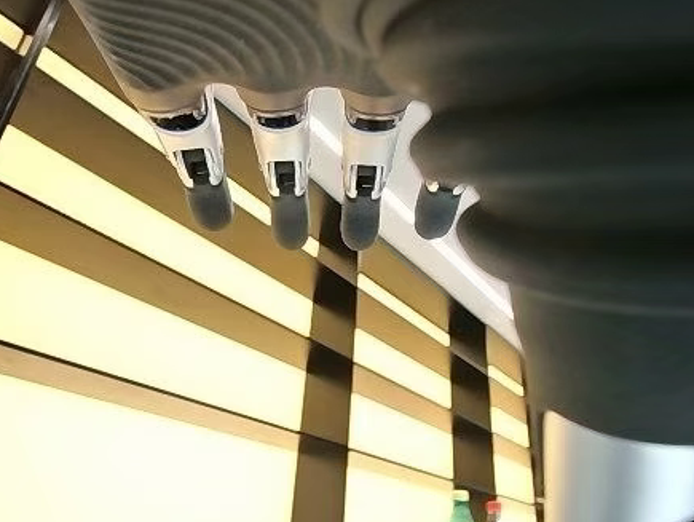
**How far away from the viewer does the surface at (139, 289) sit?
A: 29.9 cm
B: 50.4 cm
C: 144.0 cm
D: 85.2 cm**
D

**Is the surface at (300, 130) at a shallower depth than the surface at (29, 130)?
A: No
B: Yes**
B

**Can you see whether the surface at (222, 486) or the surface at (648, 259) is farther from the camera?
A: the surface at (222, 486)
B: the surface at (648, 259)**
A

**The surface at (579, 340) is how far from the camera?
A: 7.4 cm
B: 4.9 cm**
A

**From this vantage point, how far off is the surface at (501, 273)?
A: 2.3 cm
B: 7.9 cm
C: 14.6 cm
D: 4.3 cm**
B

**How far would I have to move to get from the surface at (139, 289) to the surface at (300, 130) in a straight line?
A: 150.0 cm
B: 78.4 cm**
B

